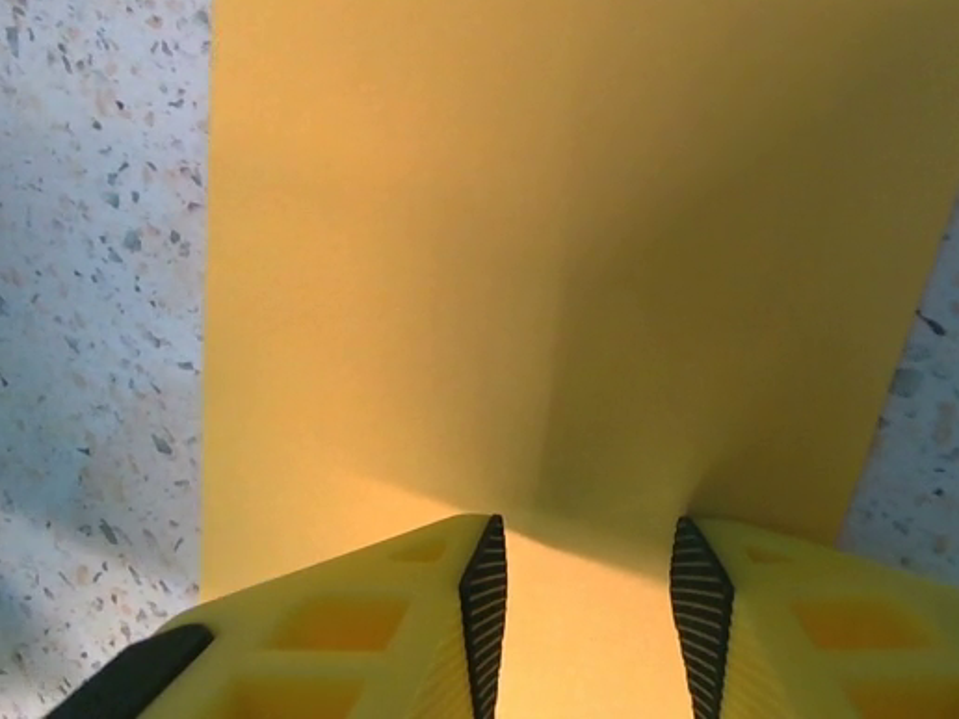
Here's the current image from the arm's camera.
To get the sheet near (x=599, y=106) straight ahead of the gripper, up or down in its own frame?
Up
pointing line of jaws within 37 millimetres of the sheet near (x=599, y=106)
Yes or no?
No
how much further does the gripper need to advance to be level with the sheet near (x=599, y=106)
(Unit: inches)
0.6 inches
